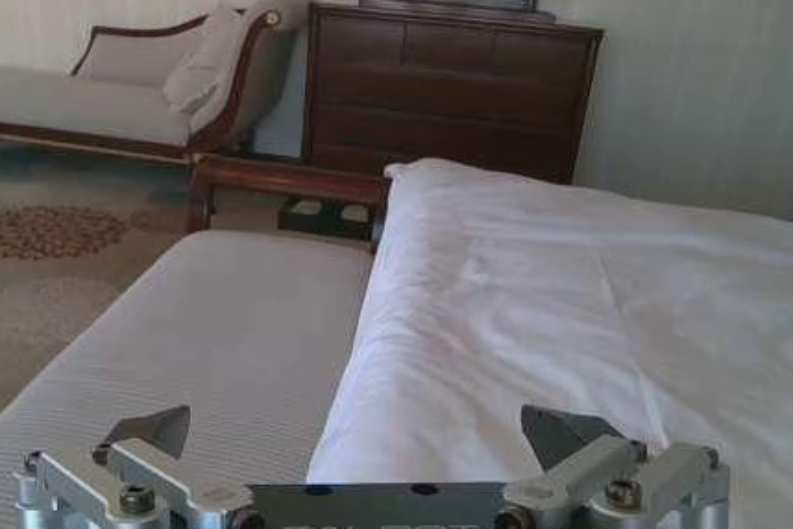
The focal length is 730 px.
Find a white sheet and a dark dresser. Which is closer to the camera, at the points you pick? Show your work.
White sheet: at (744, 335), depth ≈ 94.7 cm
Dark dresser: at (485, 91), depth ≈ 297.0 cm
Depths: 94.7 < 297.0
Answer: white sheet
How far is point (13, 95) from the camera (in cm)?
316.7
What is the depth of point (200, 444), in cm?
93.9
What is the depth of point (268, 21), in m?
2.767
